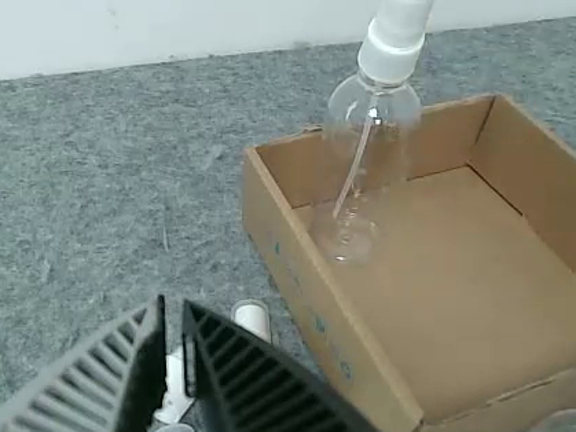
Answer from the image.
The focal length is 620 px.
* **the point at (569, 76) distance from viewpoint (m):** 0.465
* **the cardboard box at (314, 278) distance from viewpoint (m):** 0.253
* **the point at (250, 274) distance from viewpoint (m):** 0.305
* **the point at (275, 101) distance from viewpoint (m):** 0.412
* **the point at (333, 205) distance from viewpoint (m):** 0.300
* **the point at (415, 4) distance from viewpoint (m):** 0.219
